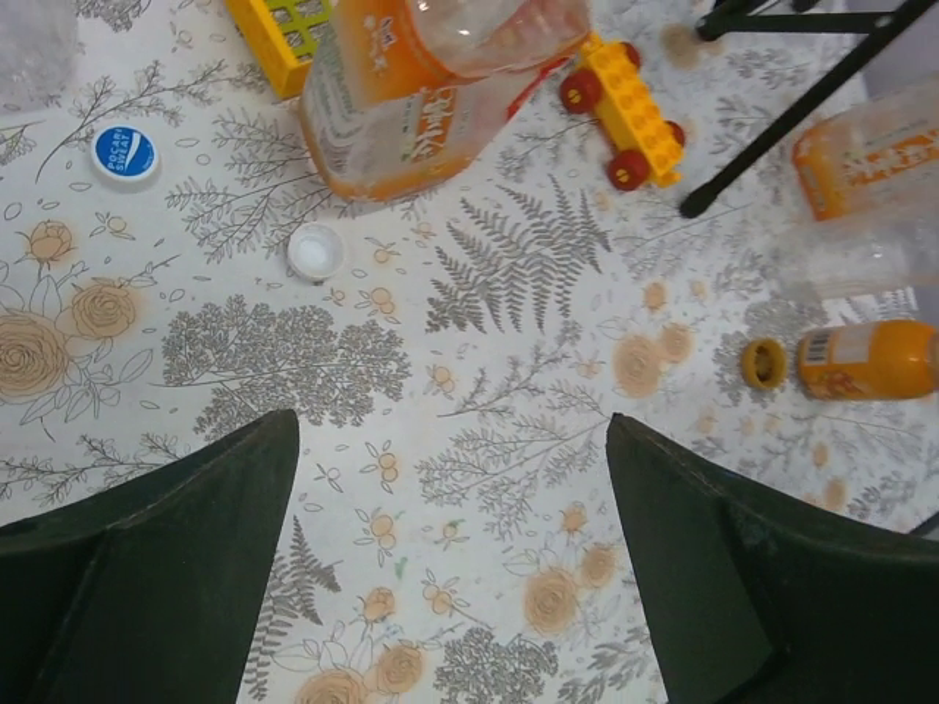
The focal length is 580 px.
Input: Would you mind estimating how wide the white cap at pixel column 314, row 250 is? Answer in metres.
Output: 0.031 metres
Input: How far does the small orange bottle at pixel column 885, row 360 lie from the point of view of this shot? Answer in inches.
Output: 16.8 inches
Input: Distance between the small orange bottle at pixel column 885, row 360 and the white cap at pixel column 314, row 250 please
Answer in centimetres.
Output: 41.9 centimetres
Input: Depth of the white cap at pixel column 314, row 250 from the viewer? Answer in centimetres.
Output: 32.3 centimetres
